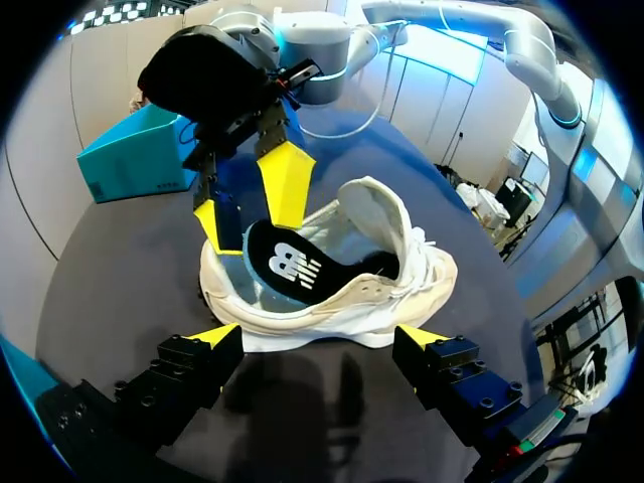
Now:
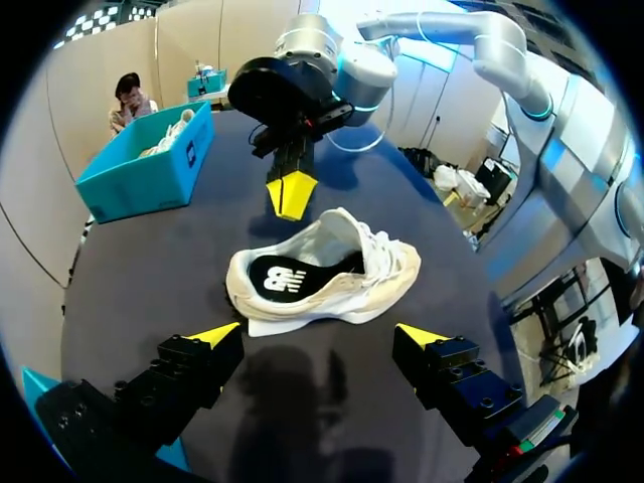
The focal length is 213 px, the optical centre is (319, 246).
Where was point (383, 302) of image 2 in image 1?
[412, 321]
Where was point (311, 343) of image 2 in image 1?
[311, 369]
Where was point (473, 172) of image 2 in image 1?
[493, 192]
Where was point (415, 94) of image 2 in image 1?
[438, 108]
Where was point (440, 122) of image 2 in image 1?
[462, 138]
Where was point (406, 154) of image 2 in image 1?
hidden
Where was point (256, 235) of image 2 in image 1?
hidden
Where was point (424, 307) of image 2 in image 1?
[455, 329]
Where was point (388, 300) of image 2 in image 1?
[418, 319]
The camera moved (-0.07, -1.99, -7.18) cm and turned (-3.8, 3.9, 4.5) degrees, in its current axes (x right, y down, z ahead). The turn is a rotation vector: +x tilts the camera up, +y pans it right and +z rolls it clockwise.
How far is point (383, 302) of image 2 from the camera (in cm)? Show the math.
Same point in image 1: (412, 321)
Lens distortion: too large to triangulate
Depth ≈ 28.0 cm
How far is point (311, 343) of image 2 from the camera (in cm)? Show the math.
Same point in image 1: (311, 369)
Lens distortion: too large to triangulate
Depth ≈ 27.0 cm
